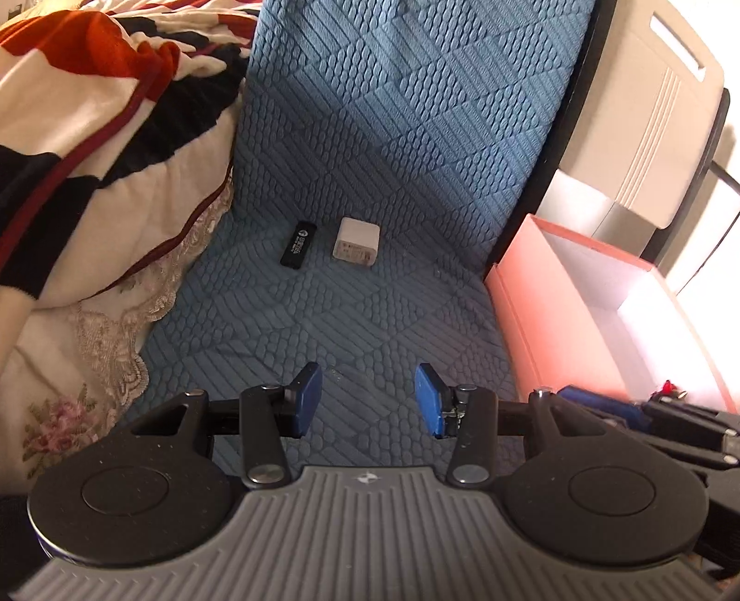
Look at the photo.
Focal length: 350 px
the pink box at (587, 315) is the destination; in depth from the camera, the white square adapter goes closer
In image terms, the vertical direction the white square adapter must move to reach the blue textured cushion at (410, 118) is up.
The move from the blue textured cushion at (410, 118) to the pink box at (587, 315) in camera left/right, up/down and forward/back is 5.8 inches to the right, 8.4 inches down and 3.4 inches back.
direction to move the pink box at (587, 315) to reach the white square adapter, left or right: left
